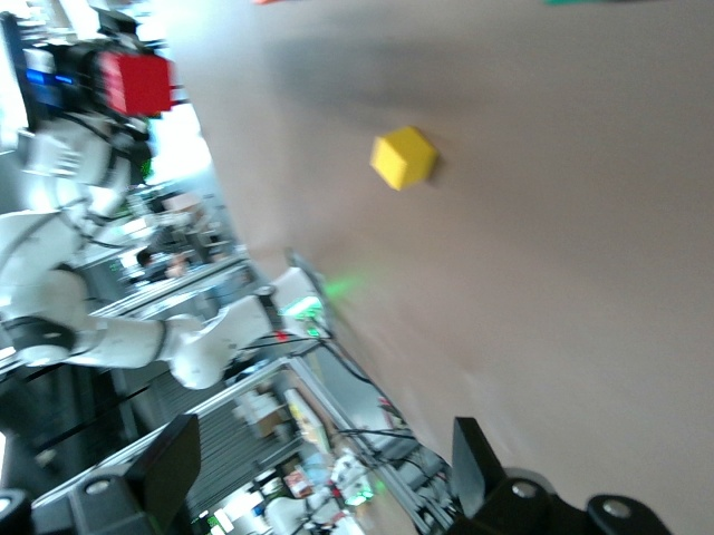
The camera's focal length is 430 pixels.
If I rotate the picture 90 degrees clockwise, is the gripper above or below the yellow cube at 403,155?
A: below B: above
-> B: above
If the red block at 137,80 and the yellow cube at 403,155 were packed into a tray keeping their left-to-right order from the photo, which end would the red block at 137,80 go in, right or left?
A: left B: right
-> A: left
